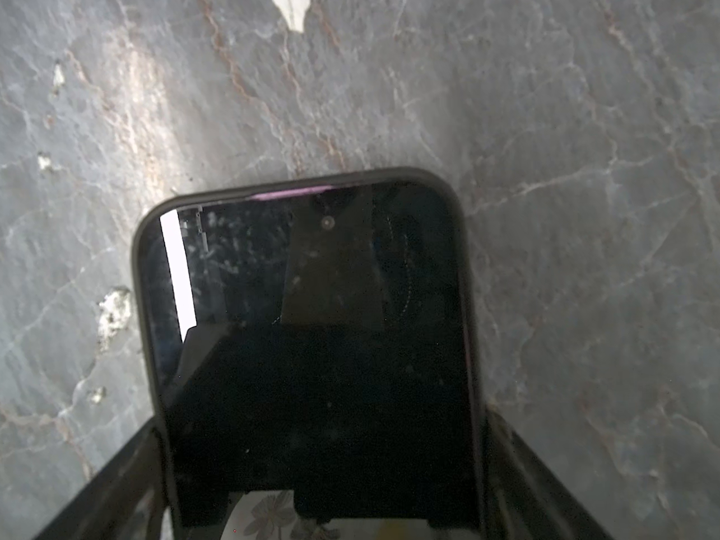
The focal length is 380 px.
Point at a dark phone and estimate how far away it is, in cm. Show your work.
Pixel: (303, 294)
Edge pixels: (151, 387), (474, 351)
Size in the image = √((474 - 151)² + (387 - 351)²) = 325 px
True size ≈ 7.8 cm
Distance from the camera = focal length · true size / size in the image = 380 · 7.8 / 325 = 9.1 cm
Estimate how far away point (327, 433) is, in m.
0.091
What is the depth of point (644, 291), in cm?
9.5
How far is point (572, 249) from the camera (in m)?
0.095
